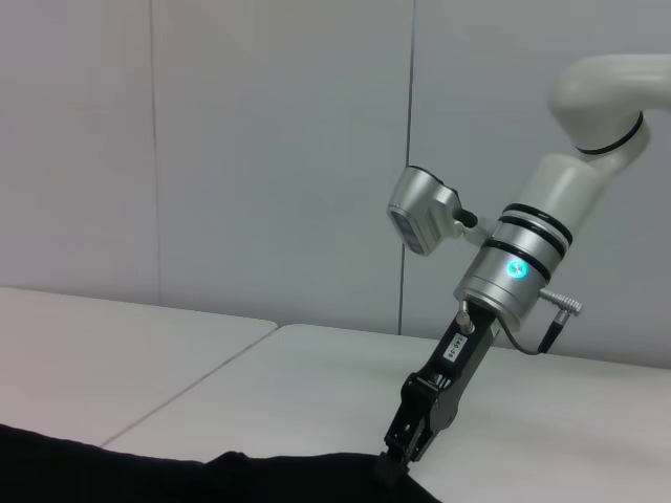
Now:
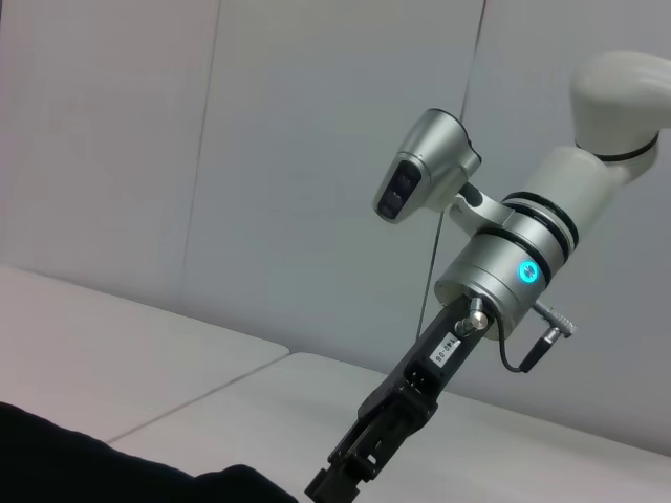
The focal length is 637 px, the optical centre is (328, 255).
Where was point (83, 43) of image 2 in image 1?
[17, 46]
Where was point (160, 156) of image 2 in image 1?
[116, 150]
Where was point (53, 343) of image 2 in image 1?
[37, 354]
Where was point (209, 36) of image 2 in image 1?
[143, 18]
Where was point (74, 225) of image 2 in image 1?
[42, 234]
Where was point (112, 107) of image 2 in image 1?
[58, 107]
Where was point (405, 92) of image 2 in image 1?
[351, 46]
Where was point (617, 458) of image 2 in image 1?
[611, 377]
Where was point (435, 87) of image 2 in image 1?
[380, 36]
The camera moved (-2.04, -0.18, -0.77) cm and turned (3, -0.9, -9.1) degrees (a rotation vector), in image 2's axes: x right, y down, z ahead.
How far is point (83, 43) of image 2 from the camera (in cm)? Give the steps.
In image 1: (17, 46)
Lens distortion: small
Corrected for the turn = (17, 46) rotated by (-3, 0.9, 9.1) degrees = (68, 39)
Disparity in x = 68 - 83 = -15 px
Pixels from centre = 68 - 328 = -260 px
Depth = (focal length * move right - pixels from centre * move ahead) / disparity = (637 * (-2.04) - (-260) * (-0.77)) / (-15) = (-1299.48 - 200.2) / (-15) = -1499.68 / (-15) = 100.0 cm
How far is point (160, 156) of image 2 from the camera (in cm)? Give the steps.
In image 1: (116, 150)
Lens distortion: small
Corrected for the turn = (116, 150) rotated by (-3, 0.9, 9.1) degrees = (145, 153)
Disparity in x = 145 - 160 = -15 px
Pixels from centre = 145 - 328 = -183 px
Depth = (focal length * move right - pixels from centre * move ahead) / disparity = (637 * (-2.04) - (-183) * (-0.77)) / (-15) = (-1299.48 - 140.91) / (-15) = -1440.39 / (-15) = 96.0 cm
